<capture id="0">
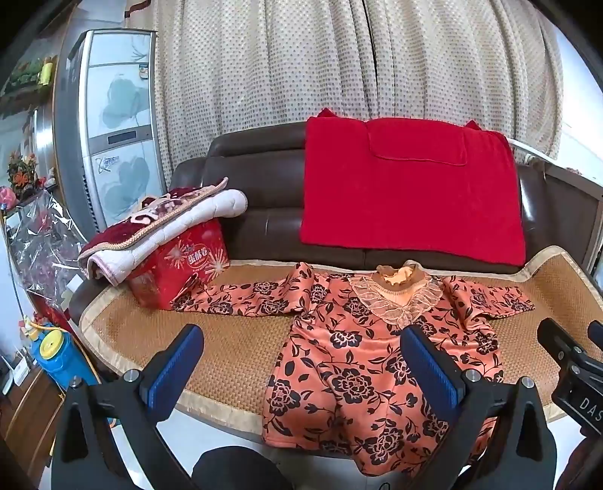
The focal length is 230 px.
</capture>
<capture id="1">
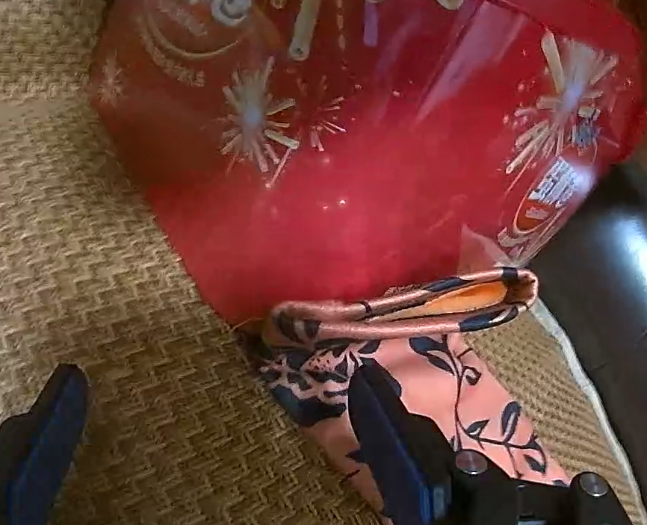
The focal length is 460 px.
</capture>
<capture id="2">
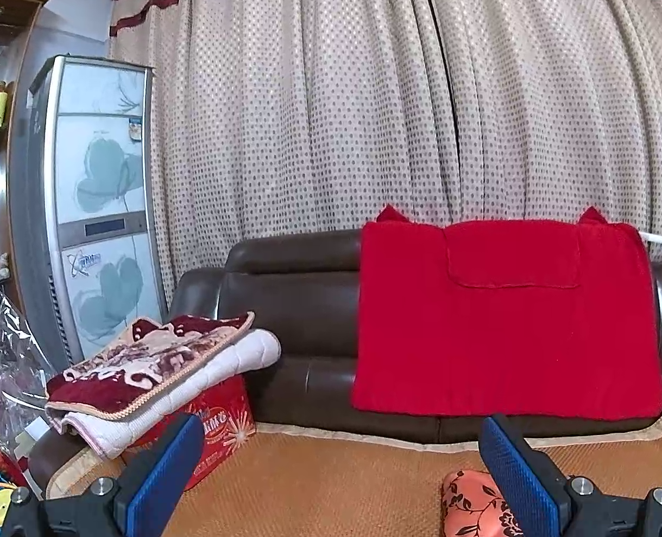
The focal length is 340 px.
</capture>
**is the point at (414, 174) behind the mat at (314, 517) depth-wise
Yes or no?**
yes

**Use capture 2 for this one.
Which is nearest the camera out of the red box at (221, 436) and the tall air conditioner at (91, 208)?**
the red box

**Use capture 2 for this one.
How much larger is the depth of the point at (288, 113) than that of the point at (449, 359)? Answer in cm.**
30.5 cm

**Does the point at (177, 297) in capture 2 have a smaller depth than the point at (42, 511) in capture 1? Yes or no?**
no

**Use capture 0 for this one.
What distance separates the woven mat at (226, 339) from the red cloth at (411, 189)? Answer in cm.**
75.2 cm

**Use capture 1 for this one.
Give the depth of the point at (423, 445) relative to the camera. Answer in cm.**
8.9 cm

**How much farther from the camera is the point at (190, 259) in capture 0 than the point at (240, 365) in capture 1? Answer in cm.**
43.0 cm

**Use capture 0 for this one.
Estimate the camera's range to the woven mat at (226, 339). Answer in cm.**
51.1 cm

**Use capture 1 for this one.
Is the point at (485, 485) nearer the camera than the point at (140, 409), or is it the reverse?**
the point at (485, 485)

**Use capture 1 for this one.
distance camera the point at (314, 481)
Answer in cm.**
18.0 cm

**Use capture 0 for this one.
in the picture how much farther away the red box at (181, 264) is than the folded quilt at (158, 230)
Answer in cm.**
11.3 cm

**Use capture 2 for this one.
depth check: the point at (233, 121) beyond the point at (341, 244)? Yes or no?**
yes

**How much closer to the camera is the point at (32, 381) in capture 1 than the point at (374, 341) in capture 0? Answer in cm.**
31.2 cm

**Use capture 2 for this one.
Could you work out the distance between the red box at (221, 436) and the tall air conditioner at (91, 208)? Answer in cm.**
91.0 cm

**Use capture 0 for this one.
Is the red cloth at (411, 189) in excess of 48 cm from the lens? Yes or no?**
yes

